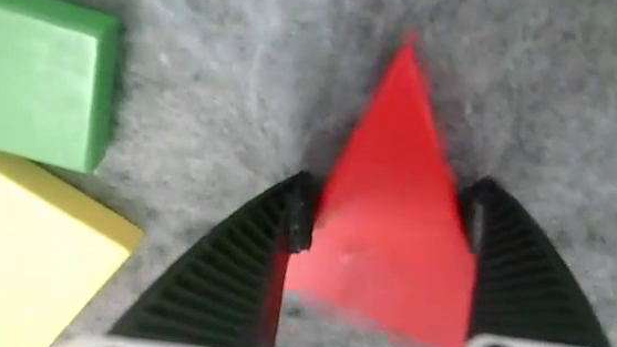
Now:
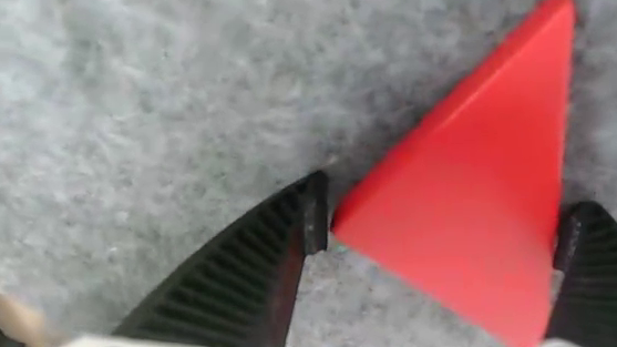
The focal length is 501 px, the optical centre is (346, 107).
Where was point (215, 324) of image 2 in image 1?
on the gripper
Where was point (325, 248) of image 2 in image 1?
on the gripper
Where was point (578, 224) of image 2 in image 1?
on the gripper
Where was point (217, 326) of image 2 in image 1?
on the gripper
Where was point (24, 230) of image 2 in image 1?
out of view
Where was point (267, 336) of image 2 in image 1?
on the gripper
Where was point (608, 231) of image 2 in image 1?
on the gripper
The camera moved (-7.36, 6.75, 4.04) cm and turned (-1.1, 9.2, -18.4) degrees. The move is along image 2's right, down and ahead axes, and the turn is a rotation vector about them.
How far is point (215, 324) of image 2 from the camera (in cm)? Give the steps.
Match in image 1: it moves with the camera, so can't triangulate
Depth by eye ≈ 8.2 cm
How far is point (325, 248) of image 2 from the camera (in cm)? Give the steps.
Match in image 1: it moves with the camera, so can't triangulate
Depth by eye ≈ 11.9 cm
